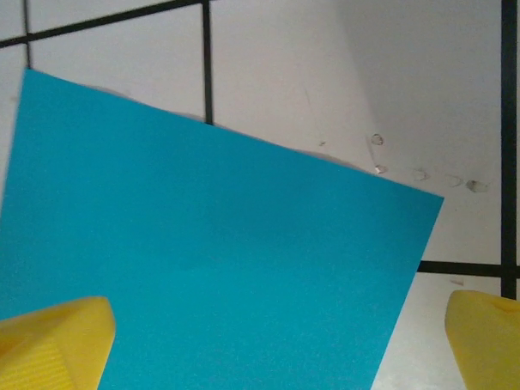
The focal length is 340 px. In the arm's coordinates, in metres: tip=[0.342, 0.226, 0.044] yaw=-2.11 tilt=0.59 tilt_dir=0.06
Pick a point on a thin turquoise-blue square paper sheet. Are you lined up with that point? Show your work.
Thin turquoise-blue square paper sheet: pixel (253, 263)
Going straight down, the gripper lands at: (306, 283)
Error right in the image ≈ -0.020 m
Error up in the image ≈ 0.007 m
Image right, in the arm's axes = (cos(yaw), sin(yaw)) = (cos(-2.11), sin(-2.11)) = (-0.513, -0.858)
Image up, in the arm's axes = (-sin(yaw), cos(yaw)) = (0.858, -0.513)
Move = error right · image right + error up · image up = -0.020 · (-0.513, -0.858) + 0.007 · (0.858, -0.513) = (0.016, 0.014) m
Goal = tip + move = (0.342, 0.226) + (0.016, 0.014) = (0.358, 0.240) m
Length of the move = √(0.016² + 0.014²) = 0.021 m
Lined up (within 0.02 m)? 0.021 ≥ 0.02, so no
